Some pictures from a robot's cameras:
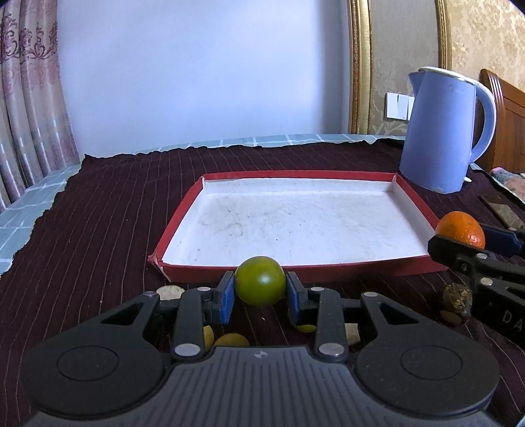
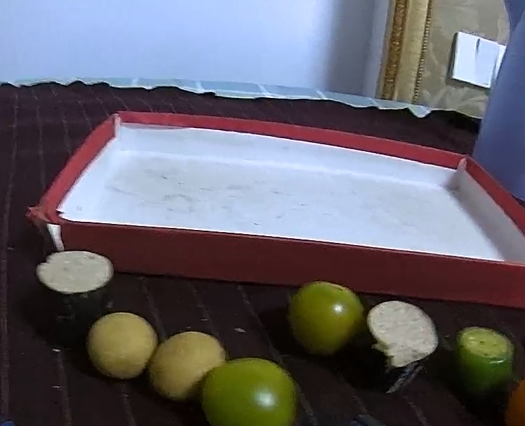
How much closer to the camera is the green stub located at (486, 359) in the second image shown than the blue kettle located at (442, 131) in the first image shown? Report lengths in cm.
11.6 centimeters
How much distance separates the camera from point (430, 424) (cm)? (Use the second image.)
roughly 19.6 centimeters
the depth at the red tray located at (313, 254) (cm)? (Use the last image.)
roughly 25.5 centimeters
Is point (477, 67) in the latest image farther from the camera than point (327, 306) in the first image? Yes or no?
yes
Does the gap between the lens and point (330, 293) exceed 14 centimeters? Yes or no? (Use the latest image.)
yes
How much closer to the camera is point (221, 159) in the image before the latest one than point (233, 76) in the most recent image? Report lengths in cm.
44.5 centimeters
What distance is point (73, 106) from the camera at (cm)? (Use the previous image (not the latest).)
roughly 79.1 centimeters
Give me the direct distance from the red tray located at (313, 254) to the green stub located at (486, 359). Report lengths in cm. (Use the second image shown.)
roughly 10.0 centimeters
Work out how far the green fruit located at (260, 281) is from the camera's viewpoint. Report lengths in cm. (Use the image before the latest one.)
roughly 13.0 centimeters
